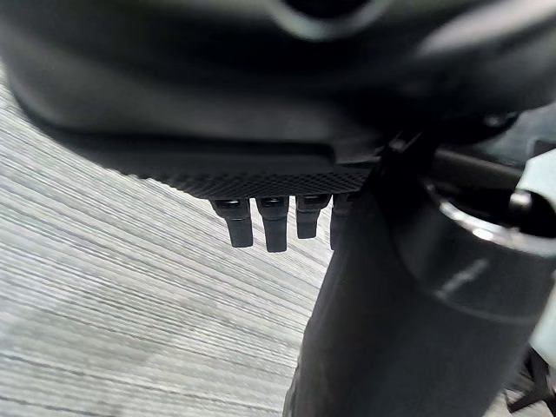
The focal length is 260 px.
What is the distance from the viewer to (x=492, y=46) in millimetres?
40

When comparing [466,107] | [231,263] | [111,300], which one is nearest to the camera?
[466,107]

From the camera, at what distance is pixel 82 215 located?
191 millimetres

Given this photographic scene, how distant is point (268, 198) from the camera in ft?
0.34

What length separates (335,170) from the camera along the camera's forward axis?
6.6 cm

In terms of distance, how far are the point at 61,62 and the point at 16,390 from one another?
0.592 ft

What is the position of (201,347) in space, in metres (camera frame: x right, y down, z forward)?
(-0.068, 0.099, 0.203)

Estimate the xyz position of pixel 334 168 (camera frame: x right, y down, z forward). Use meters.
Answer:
(0.011, -0.012, 0.065)

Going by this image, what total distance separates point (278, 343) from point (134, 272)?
14.0 cm

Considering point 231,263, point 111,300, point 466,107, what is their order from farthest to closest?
point 231,263 → point 111,300 → point 466,107

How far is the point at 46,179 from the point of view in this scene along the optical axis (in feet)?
0.61

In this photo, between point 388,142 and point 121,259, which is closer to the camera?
point 388,142

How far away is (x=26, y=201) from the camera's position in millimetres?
173

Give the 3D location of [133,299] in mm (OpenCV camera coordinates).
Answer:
(-112, 57, 189)

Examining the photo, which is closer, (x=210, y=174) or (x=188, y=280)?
(x=210, y=174)

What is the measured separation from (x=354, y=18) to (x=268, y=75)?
0.01 meters

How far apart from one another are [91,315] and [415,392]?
0.19 m

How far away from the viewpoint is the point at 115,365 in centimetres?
16.6

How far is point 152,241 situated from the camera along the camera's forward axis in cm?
21.5

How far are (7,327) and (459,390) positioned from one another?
0.21 metres

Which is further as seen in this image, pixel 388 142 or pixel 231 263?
pixel 231 263

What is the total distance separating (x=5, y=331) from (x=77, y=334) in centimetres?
3.4

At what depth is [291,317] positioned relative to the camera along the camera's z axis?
10.68 inches
